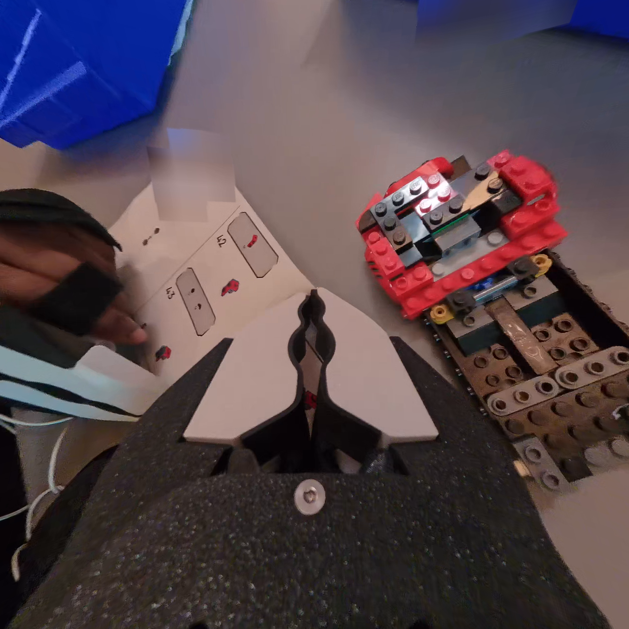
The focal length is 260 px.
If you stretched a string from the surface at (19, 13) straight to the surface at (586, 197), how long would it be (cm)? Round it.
They're about 54 cm apart.

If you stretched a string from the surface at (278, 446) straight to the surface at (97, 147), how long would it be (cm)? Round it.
They're about 38 cm apart.

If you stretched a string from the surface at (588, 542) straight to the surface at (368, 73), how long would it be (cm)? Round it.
They're about 25 cm apart.

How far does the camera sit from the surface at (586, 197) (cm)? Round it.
It's about 11 cm away.

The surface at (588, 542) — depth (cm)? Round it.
Maybe 9 cm.

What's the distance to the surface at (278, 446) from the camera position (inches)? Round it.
3 in from the camera.

